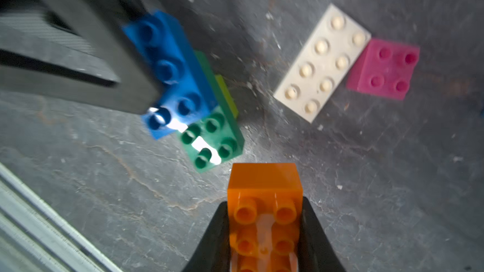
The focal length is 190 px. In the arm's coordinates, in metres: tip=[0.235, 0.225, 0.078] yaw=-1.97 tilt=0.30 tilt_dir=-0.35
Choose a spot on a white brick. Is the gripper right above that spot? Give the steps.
White brick: pixel (321, 64)
Where the gripper would land: (260, 216)
Offset right in the picture ≈ 0.038 m
Offset up in the picture ≈ 0.075 m
Picture right, in the arm's axes = (cos(yaw), sin(yaw)) = (cos(-1.97), sin(-1.97)) = (-0.389, -0.921)
Picture up, in the arm's axes = (-sin(yaw), cos(yaw)) = (0.921, -0.389)
Move = offset right × picture right + offset up × picture up = 0.038 × (-0.389, -0.921) + 0.075 × (0.921, -0.389) = (0.054, -0.064) m
Target = tip + move = (0.235, 0.225) + (0.054, -0.064) = (0.289, 0.161) m
Distance to move = √(0.054² + (-0.064)²) = 0.084 m
Lined up (within 0.02 m)? 0.084 ≥ 0.02, so no
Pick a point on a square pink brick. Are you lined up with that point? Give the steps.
Square pink brick: pixel (384, 69)
Where the gripper would land: (260, 216)
Offset right in the picture ≈ 0.079 m
Offset up in the picture ≈ 0.072 m
Picture right, in the arm's axes = (cos(yaw), sin(yaw)) = (cos(-1.97), sin(-1.97)) = (-0.389, -0.921)
Picture up, in the arm's axes = (-sin(yaw), cos(yaw)) = (0.921, -0.389)
Move = offset right × picture right + offset up × picture up = 0.079 × (-0.389, -0.921) + 0.072 × (0.921, -0.389) = (0.036, -0.101) m
Target = tip + move = (0.235, 0.225) + (0.036, -0.101) = (0.271, 0.124) m
Distance to move = √(0.036² + (-0.101)²) = 0.107 m
Lined up (within 0.02 m)? 0.107 ≥ 0.02, so no
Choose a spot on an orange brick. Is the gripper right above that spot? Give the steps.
Orange brick: pixel (265, 180)
Where the gripper would land: (260, 216)
Offset right in the picture ≈ 0.002 m
Offset up in the picture ≈ 0.025 m
Picture right, in the arm's axes = (cos(yaw), sin(yaw)) = (cos(-1.97), sin(-1.97)) = (-0.389, -0.921)
Picture up, in the arm's axes = (-sin(yaw), cos(yaw)) = (0.921, -0.389)
Move = offset right × picture right + offset up × picture up = 0.002 × (-0.389, -0.921) + 0.025 × (0.921, -0.389) = (0.022, -0.012) m
Target = tip + move = (0.235, 0.225) + (0.022, -0.012) = (0.257, 0.213) m
Distance to move = √(0.022² + (-0.012)²) = 0.025 m
Lined up (within 0.02 m)? 0.025 ≥ 0.02, so no
